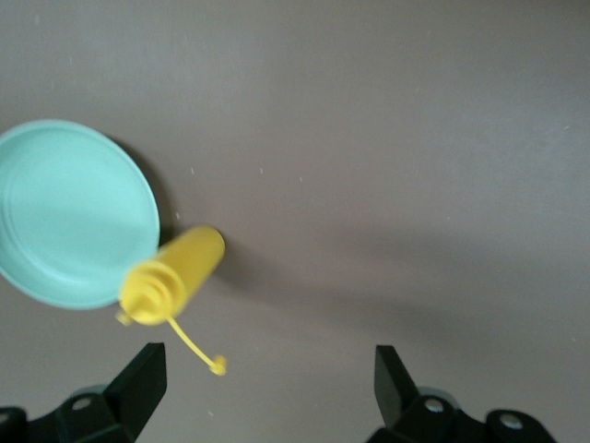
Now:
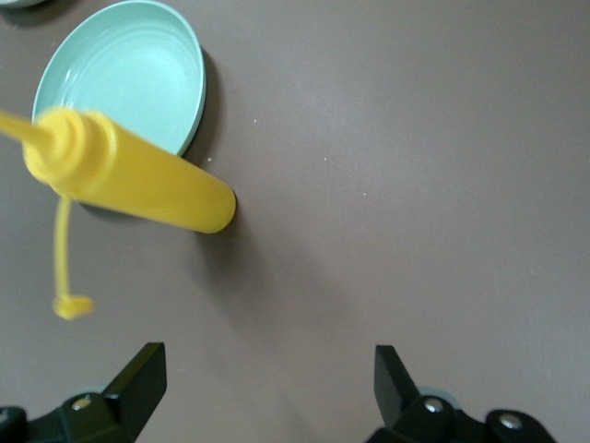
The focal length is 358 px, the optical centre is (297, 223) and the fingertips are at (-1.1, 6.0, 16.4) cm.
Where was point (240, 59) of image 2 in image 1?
[144, 129]
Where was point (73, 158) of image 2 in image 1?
[168, 300]
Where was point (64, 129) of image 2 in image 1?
[152, 290]
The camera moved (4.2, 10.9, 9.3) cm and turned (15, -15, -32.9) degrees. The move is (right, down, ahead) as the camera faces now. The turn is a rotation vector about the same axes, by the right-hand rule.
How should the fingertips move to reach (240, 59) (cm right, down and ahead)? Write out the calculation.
Same point in image 1: (144, 129)
Lens distortion: small
With the camera's turn undone = (144, 129) rotated by (-15, 15, 32.9) degrees = (288, 187)
Parallax in y = 187 - 59 = 128 px
Pixels from centre = 187 - 223 = -36 px
Depth = (focal length * move down - pixels from centre * move ahead) / parallax = (358 * 10.9 - (-36) * 9.3) / 128 = (3902.2 - (-334.8)) / 128 = 4237 / 128 = 33.1 cm
Right of the camera = (x - centre x) * depth / focal length = (240 - 297) * 33.1 / 358 = -5.3 cm
Down from the camera = (y - centre y) * depth / focal length = (59 - 223) * 33.1 / 358 = -15.2 cm
Offset = (right, down, depth) - fingertips = (-5.3, -15.2, 33.1) - (-1.1, 6.0, 16.4) = (-4.2, -21.2, 16.7) cm
Would closing now pinch that exact spot? no
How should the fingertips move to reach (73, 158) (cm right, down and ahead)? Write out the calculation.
Same point in image 1: (168, 300)
Lens distortion: small
With the camera's turn undone = (168, 300) rotated by (-15, 15, 32.9) degrees = (211, 332)
Parallax in y = 332 - 158 = 174 px
Pixels from centre = 332 - 223 = 109 px
Depth = (focal length * move down - pixels from centre * move ahead) / parallax = (358 * 10.9 - 109 * 9.3) / 174 = (3902.2 - 1013.7) / 174 = 2888.5 / 174 = 16.6 cm
Right of the camera = (x - centre x) * depth / focal length = (73 - 297) * 16.6 / 358 = -10.4 cm
Down from the camera = (y - centre y) * depth / focal length = (158 - 223) * 16.6 / 358 = -3.0 cm
Offset = (right, down, depth) - fingertips = (-10.4, -3.0, 16.6) - (-1.1, 6.0, 16.4) = (-9.3, -9.0, 0.2) cm
Would closing now pinch that exact spot? no
